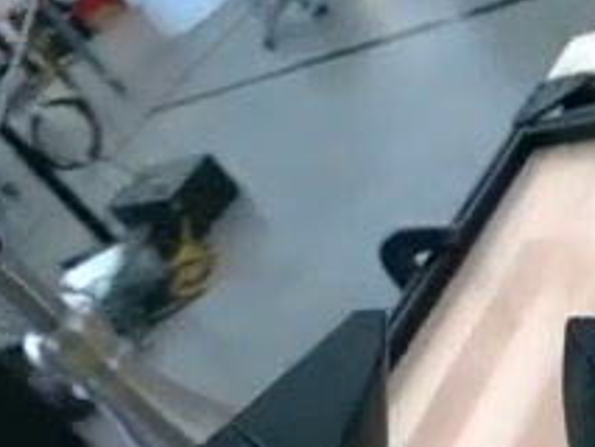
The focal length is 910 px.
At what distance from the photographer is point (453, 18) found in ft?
10.926

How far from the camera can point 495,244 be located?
71.6 centimetres

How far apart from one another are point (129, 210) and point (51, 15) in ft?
6.355

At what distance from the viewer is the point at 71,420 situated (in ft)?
8.447

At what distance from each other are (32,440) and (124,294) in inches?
20.96

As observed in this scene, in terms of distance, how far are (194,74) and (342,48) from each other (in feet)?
3.427

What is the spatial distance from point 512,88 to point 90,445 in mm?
1547

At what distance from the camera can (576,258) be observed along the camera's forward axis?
640 millimetres

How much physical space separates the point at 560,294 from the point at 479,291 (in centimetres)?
7.7

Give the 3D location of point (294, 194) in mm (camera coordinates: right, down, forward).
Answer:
(0, -96, 2935)

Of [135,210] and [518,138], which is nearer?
[518,138]

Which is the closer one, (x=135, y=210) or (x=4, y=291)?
(x=4, y=291)

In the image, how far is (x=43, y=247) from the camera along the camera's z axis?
3.466m

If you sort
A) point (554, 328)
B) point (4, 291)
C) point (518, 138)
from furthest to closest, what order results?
point (518, 138) → point (554, 328) → point (4, 291)

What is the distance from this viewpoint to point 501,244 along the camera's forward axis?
2.331 ft

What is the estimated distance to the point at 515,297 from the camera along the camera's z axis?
650mm

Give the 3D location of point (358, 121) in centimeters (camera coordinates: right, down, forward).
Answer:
(21.8, -35.1, 309.3)

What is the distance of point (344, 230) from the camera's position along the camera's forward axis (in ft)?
8.328

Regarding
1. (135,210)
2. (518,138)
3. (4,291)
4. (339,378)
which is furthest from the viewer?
(135,210)

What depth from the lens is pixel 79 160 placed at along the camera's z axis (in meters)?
3.319

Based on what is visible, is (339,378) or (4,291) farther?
(4,291)

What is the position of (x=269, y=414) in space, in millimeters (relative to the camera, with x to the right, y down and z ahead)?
(-2, 17, 80)

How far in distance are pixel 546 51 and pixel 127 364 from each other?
2.443 metres
